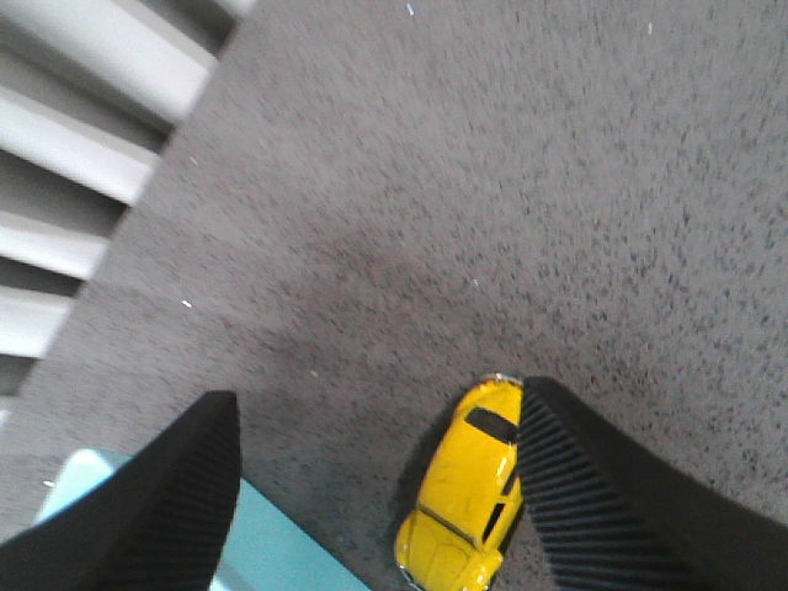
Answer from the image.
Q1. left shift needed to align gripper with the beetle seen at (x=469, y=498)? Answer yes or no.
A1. No

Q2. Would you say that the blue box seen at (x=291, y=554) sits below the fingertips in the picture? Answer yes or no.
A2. Yes

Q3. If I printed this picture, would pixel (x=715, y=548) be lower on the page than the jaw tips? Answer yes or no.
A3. Yes

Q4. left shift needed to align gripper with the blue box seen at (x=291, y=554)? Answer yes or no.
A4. Yes

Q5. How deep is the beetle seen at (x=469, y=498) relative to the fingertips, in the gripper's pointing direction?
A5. 12.9 centimetres

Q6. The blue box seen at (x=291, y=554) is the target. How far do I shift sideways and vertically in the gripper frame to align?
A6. Left 5.1 centimetres, down 17.6 centimetres

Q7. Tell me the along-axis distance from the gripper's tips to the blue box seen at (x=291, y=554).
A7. 14.8 centimetres

